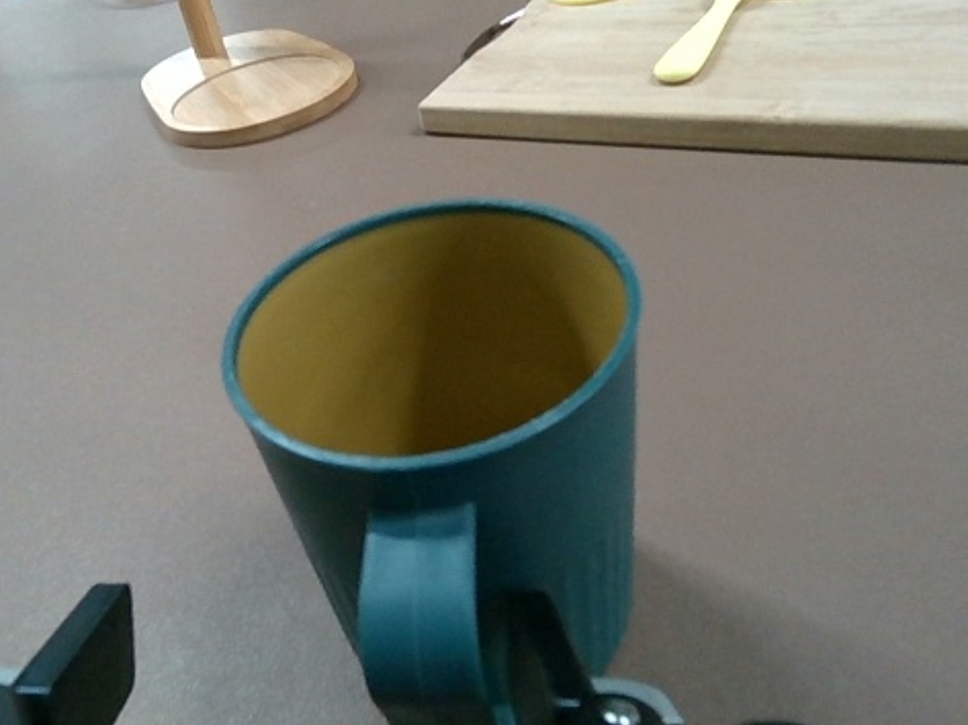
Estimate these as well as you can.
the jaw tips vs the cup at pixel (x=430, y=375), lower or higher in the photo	lower
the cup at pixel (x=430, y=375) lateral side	right
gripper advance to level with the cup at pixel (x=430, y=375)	49 millimeters
